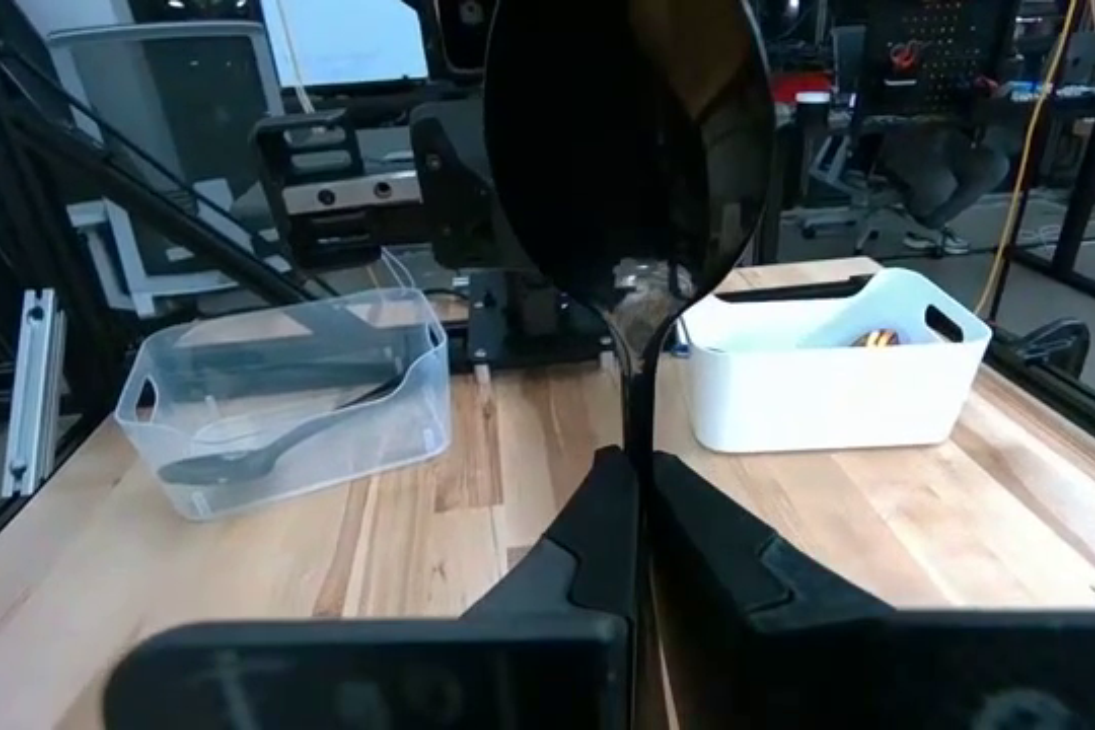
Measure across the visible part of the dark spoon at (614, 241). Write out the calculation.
Real span ~ 3.3 cm
Edge pixels: (520, 241), (749, 241)
Apparent span = 749 - 520 = 229 px
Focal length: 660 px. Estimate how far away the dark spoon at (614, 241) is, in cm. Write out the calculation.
Depth = focal length * real span / apparent span = 660 * 3.3 / 229 = 9.5 cm
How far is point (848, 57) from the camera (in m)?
2.207
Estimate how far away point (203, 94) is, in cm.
160.4
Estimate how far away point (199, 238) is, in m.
0.486
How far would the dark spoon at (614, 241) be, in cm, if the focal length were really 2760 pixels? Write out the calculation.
Depth = focal length * real span / apparent span = 2760 * 3.3 / 229 = 39.8 cm
